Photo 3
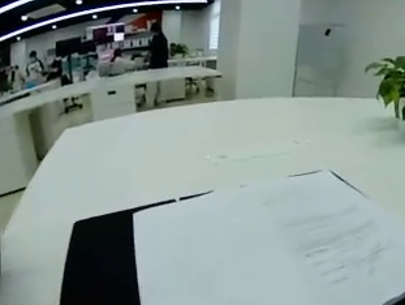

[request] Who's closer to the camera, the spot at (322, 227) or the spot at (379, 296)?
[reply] the spot at (379, 296)
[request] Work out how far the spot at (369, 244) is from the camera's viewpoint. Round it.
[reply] roughly 28 centimetres
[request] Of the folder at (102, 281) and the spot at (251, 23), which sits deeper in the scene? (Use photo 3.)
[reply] the spot at (251, 23)
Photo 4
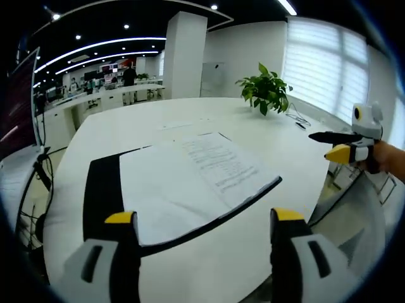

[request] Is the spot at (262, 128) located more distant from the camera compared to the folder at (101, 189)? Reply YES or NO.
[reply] YES
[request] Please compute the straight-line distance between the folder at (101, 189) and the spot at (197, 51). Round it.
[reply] roughly 313 centimetres
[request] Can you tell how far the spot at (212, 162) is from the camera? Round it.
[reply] roughly 35 centimetres
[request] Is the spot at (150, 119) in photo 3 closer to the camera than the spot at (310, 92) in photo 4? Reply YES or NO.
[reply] YES
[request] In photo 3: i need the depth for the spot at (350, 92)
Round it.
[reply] roughly 291 centimetres
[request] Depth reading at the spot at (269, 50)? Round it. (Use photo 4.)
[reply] roughly 185 centimetres
